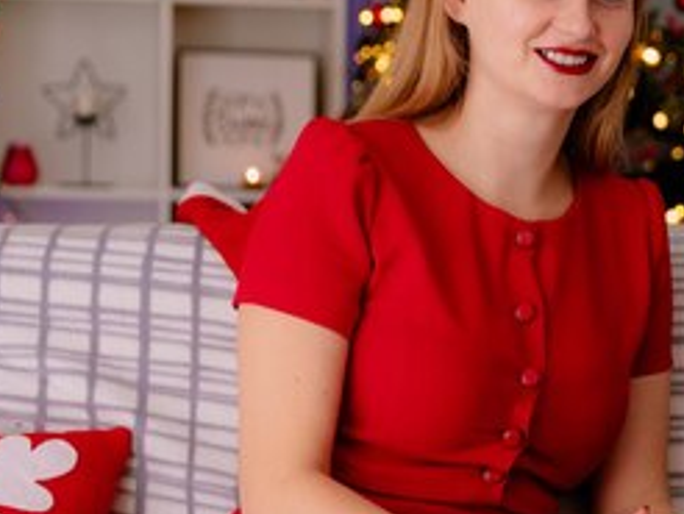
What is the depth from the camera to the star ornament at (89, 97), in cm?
499.2
